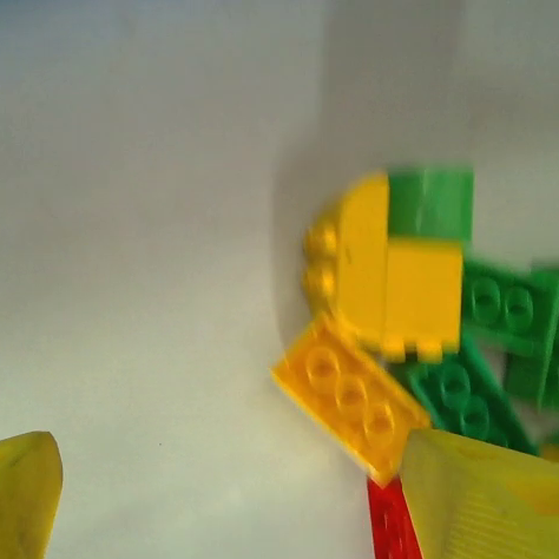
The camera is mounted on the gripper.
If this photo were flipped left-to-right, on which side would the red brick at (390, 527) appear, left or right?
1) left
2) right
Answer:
1
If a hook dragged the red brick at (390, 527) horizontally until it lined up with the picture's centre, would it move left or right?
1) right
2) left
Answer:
2
